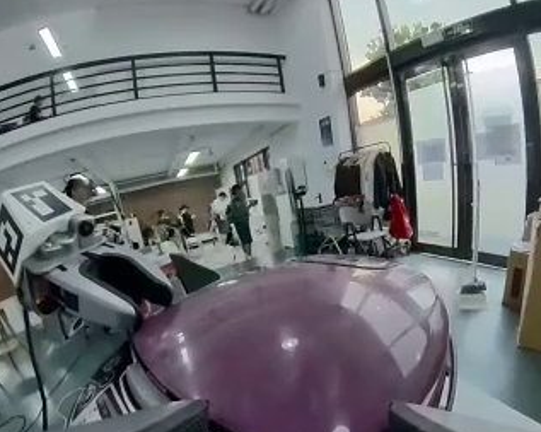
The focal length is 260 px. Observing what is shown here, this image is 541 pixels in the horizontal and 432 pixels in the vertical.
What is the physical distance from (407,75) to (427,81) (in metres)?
0.320

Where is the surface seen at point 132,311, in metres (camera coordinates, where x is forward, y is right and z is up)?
(0.196, -0.118, -0.075)

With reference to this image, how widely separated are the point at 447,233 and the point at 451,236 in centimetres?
6.4

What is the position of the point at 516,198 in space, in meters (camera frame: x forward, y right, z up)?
(2.040, 2.479, 0.321)

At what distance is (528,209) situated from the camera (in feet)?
6.297

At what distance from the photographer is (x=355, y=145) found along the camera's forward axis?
4.108 metres

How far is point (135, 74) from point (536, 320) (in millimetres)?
5520

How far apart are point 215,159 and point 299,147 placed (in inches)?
98.61

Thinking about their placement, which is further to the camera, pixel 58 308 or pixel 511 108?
pixel 511 108

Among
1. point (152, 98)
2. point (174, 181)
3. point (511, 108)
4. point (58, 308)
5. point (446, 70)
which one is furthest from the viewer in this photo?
point (174, 181)

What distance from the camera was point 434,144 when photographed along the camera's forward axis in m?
2.854

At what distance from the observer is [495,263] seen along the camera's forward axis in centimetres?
229.1

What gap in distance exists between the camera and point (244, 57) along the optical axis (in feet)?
15.054

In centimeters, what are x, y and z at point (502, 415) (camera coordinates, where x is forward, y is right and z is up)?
(20.3, 32.3, -25.8)

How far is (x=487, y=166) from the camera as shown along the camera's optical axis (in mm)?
2307

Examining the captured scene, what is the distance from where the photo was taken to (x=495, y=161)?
220.9cm

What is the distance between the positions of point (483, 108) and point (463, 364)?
8.498ft

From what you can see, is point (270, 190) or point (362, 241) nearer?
point (362, 241)

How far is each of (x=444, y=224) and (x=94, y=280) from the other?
11.581 feet

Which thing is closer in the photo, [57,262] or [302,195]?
[57,262]

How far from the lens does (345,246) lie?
347.1 cm

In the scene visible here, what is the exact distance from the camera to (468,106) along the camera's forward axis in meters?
2.385

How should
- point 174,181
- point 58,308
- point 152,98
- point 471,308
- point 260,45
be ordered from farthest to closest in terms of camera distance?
point 174,181 > point 260,45 > point 152,98 > point 471,308 > point 58,308
